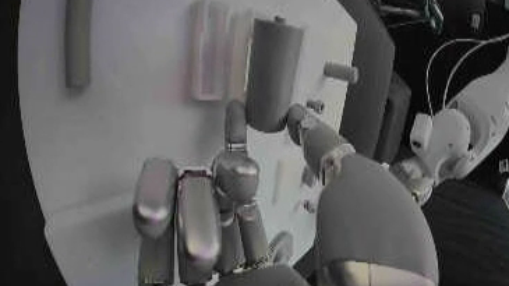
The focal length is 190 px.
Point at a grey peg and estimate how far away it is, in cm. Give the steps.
Location: (274, 73)
Edges: (249, 71), (294, 78)
Size in pixels = √((294 − 249)² + (78 − 71)²) = 46 px
Physical size ≈ 2.9 cm
Distance from the camera = focal length × physical size / size in pixels = 190 × 2.9 / 46 = 12.0 cm
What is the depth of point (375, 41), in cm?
38.2
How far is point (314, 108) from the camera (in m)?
0.211
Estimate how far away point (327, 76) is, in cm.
23.0
